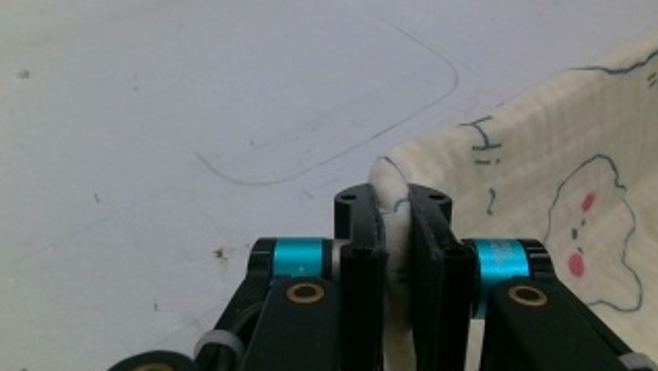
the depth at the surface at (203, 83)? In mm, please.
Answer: Roughly 227mm
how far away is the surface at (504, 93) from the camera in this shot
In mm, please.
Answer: Roughly 231mm
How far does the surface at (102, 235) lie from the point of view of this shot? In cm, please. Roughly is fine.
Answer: Roughly 16cm
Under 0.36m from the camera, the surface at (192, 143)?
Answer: Yes
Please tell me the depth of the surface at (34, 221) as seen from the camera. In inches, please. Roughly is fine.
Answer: Roughly 6in
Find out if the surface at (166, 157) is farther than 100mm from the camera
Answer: Yes
